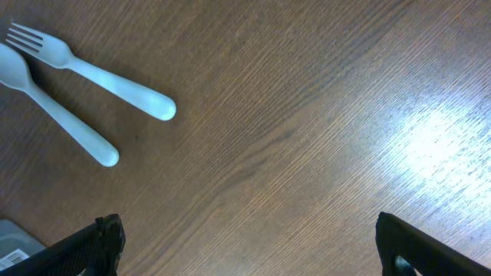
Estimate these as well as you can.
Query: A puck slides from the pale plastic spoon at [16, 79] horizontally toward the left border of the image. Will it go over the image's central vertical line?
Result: no
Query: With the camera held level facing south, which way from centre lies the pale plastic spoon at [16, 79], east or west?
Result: east
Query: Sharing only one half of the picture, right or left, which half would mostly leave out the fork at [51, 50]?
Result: right
